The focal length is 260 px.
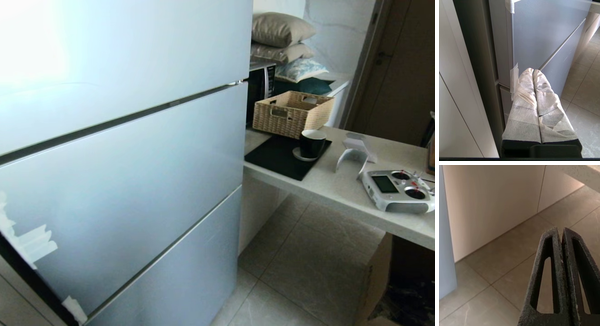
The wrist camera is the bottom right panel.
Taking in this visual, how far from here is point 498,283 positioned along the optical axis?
1.27 m

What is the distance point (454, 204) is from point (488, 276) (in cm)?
43.6

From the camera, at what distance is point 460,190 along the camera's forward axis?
0.99 m

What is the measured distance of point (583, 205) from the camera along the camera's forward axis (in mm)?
1791

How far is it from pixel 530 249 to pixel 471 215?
45.2cm

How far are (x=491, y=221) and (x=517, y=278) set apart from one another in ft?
1.04

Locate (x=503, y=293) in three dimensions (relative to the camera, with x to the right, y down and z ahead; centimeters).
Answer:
(-7.3, 22.8, 123.7)

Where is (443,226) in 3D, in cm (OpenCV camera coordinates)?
(-26.6, -6.8, 92.6)

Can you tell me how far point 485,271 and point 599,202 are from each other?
3.425 feet

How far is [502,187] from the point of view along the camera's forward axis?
1159 mm

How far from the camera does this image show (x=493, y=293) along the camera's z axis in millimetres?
1232

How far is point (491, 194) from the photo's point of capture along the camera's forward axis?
44.73 inches

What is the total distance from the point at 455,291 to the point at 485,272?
0.17 meters

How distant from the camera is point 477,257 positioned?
1.37m

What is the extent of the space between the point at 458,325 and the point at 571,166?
0.87 meters

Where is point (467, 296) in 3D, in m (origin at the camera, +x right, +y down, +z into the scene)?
(-0.239, 0.234, 1.210)

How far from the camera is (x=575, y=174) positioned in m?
0.50

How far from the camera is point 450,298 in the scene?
3.913 feet
